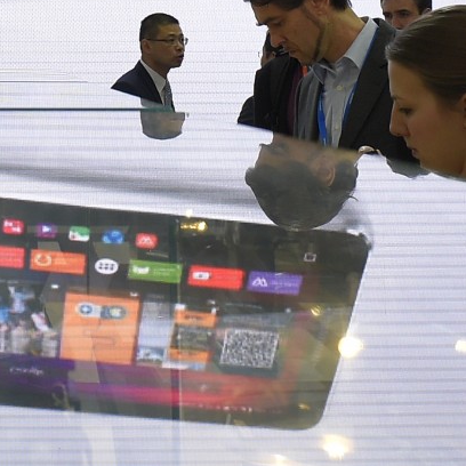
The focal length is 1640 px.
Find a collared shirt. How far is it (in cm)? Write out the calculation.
Location: (339, 83)
Edges: (319, 139), (367, 18)
Size in pixels = √((367 − 319)² + (139 − 18)²) = 130 px
Physical size ≈ 25.9 cm
Depth = focal length × physical size / size in pixels = 1640 × 25.9 / 130 = 326.7 cm
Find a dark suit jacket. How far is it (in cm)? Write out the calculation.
Location: (359, 112)
Edges: (255, 94), (392, 106)
Size in pixels = √((392 − 255)² + (106 − 94)²) = 138 px
Physical size ≈ 26.3 cm
Depth = focal length × physical size / size in pixels = 1640 × 26.3 / 138 = 312.6 cm
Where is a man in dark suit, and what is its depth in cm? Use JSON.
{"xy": [322, 51], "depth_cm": 327.7}
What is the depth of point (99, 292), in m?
1.998
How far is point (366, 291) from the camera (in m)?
1.996
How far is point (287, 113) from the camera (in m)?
3.426
